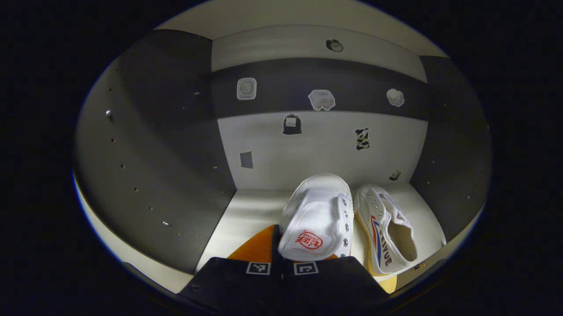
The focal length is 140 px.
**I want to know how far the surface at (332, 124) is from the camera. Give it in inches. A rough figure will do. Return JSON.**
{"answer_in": 9}

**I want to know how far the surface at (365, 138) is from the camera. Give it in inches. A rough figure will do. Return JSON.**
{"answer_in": 9}

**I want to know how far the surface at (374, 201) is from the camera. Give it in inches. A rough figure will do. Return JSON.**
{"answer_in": 7}

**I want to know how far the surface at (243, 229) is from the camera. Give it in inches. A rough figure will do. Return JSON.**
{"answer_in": 9}

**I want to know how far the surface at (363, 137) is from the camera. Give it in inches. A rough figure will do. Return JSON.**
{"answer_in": 9}

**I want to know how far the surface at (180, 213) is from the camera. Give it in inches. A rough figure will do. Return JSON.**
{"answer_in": 6}

